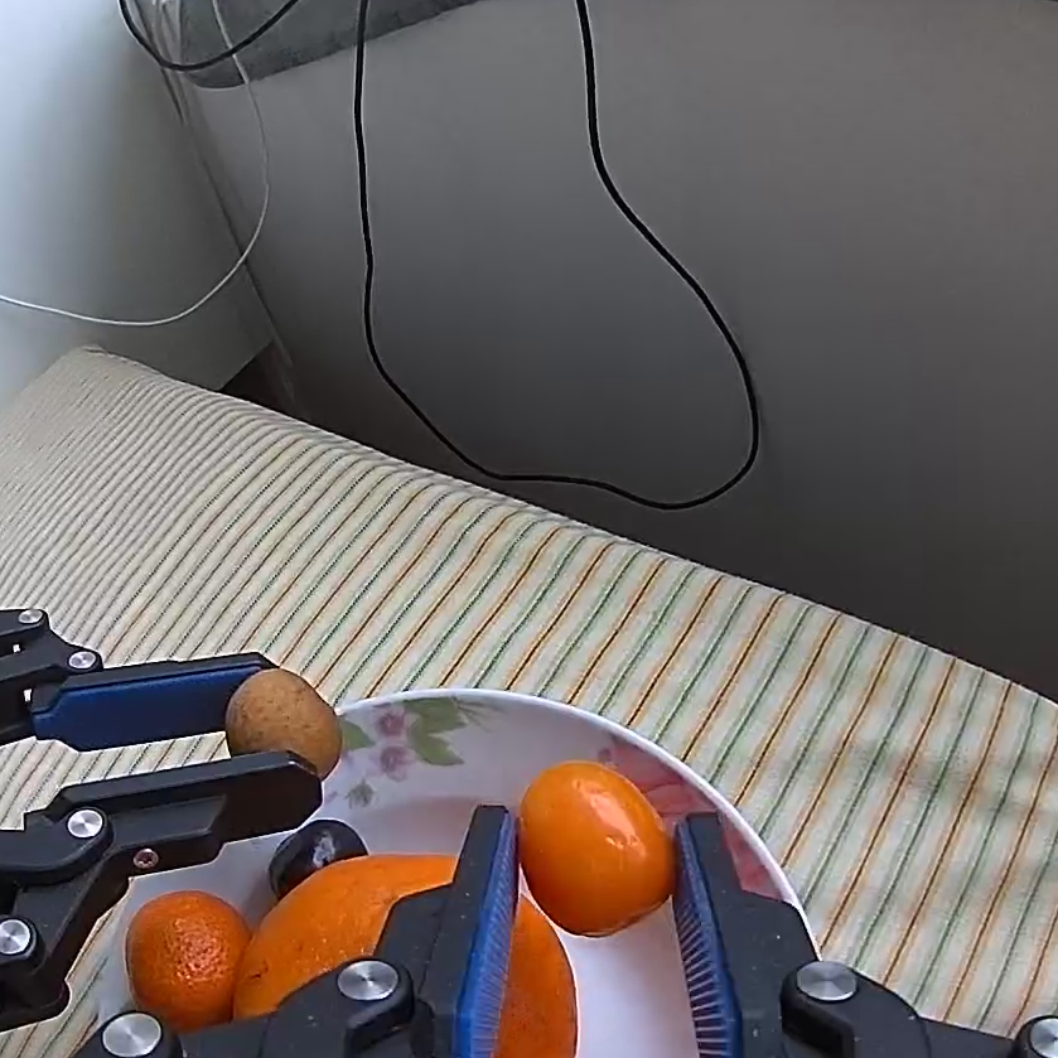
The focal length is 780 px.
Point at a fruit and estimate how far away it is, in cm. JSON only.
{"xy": [590, 834], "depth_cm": 11.1}
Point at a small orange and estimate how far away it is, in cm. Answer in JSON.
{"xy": [184, 942], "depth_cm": 14.7}
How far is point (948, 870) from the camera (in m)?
0.181
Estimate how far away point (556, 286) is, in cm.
39.3
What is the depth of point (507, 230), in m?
0.373
